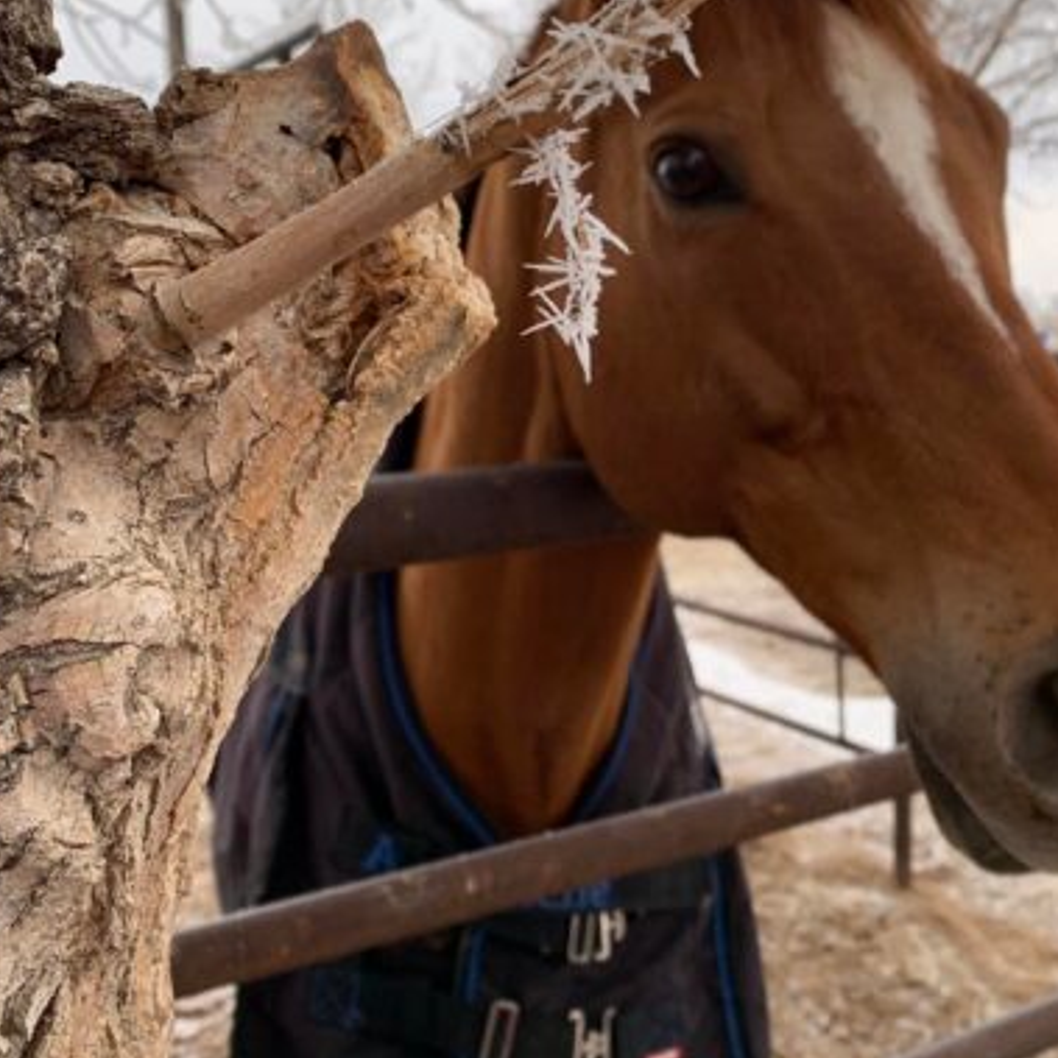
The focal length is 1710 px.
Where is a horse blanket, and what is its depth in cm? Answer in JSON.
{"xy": [478, 1000], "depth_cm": 119.4}
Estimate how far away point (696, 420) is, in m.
1.05
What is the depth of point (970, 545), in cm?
94.0
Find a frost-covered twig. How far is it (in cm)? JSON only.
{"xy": [503, 127], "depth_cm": 51.0}
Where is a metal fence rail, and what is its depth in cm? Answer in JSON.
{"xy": [517, 875], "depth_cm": 94.1}
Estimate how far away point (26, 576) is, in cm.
51.9
